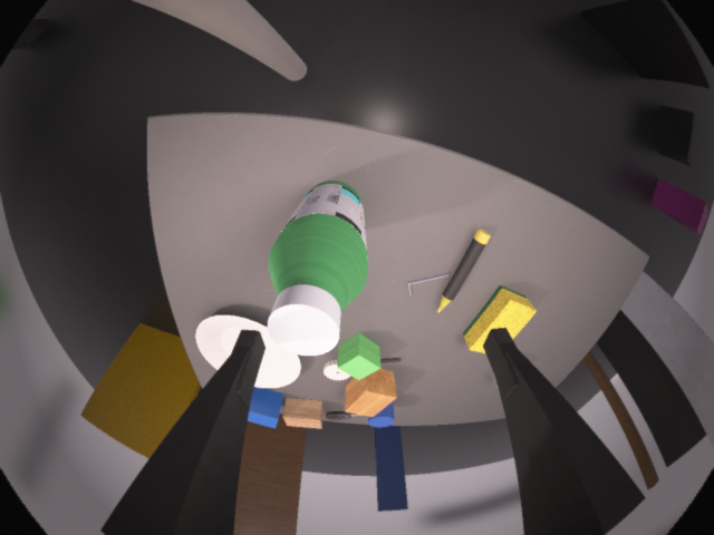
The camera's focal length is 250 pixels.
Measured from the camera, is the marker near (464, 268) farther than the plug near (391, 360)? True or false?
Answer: false
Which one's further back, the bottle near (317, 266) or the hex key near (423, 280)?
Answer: the hex key
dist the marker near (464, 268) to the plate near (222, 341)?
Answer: 13.3 in
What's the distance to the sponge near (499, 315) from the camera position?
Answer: 10.4 in
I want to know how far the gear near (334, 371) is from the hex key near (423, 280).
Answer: 7.5 in
